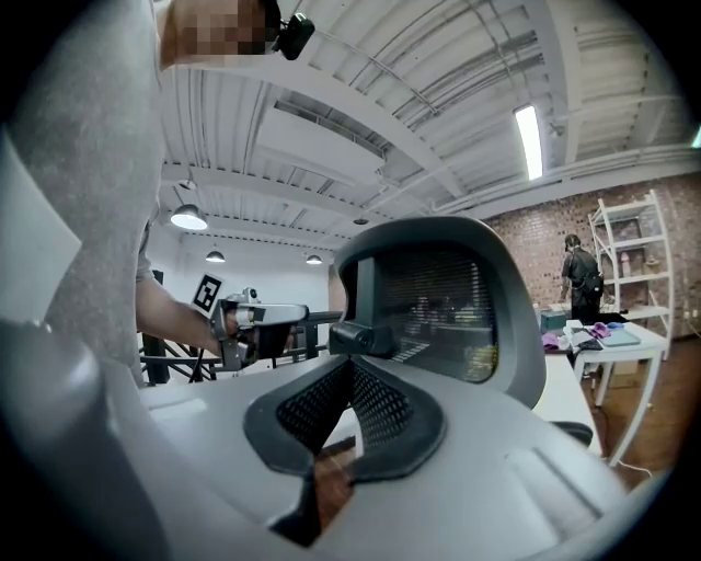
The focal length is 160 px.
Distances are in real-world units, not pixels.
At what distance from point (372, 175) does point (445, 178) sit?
1.092 meters

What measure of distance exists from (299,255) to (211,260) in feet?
10.497

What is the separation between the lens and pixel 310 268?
21.672ft

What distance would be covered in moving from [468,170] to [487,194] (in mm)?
529

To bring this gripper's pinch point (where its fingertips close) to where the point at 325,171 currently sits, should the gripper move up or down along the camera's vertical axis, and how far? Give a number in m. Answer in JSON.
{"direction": "up", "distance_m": 1.470}

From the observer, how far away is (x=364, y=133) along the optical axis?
1644mm

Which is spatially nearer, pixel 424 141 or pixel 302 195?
pixel 424 141

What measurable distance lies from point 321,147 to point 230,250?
5106mm

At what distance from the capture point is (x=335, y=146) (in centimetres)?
157.5

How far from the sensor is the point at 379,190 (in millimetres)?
2913

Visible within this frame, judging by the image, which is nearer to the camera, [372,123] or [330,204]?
[372,123]

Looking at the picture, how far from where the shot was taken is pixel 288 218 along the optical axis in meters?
3.983

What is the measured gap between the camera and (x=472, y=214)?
8.680 feet

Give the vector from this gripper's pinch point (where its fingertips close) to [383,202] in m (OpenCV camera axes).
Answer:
(0.531, -1.301, 2.493)

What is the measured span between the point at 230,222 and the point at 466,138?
5.058m

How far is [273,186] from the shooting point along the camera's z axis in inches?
96.81

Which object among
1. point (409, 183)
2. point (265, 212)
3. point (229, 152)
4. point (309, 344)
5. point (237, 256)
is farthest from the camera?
point (237, 256)

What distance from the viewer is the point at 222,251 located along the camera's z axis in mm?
4761

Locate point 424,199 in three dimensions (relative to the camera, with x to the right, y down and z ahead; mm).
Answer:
(1439, -1541, 2992)

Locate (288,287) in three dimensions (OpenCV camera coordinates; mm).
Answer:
(-2430, 403, 6081)

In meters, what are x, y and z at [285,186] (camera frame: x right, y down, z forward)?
(-1.173, -1.581, 2.583)

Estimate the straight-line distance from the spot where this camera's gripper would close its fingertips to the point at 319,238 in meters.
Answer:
5.209

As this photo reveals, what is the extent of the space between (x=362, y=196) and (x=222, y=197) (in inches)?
113.21

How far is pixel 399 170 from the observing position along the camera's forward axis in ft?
7.674

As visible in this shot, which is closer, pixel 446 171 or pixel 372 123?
pixel 372 123

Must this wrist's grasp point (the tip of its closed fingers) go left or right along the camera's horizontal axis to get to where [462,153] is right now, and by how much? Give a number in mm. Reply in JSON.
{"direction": "right", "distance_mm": 1607}

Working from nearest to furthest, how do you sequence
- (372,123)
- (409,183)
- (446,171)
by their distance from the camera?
1. (372,123)
2. (446,171)
3. (409,183)
